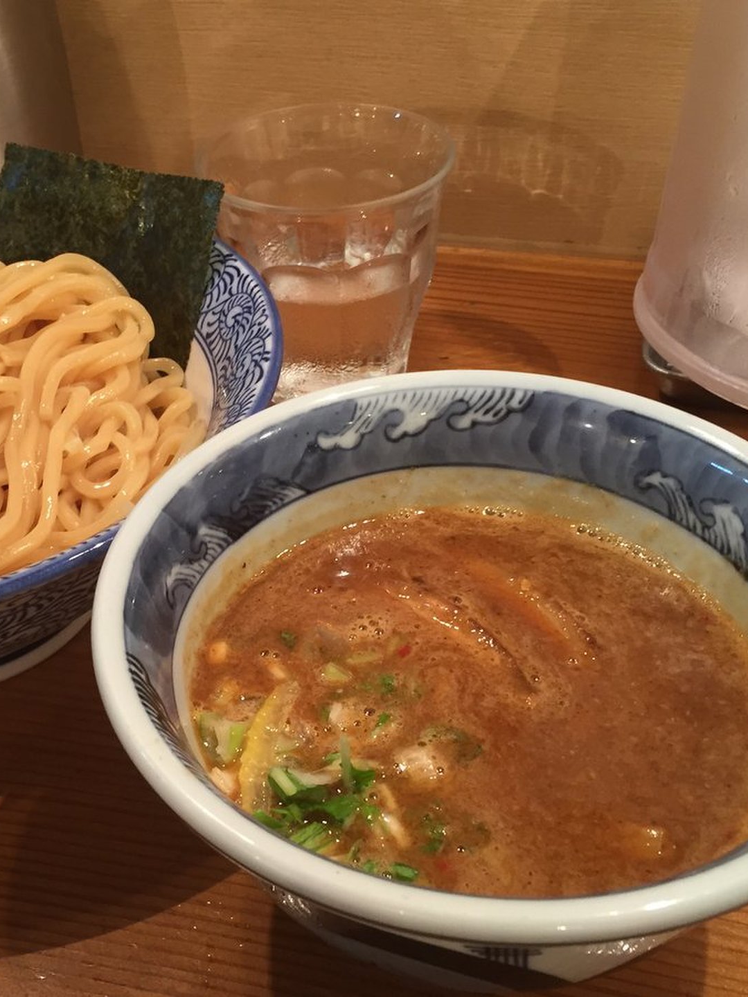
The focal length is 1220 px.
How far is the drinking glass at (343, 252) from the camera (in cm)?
46.6
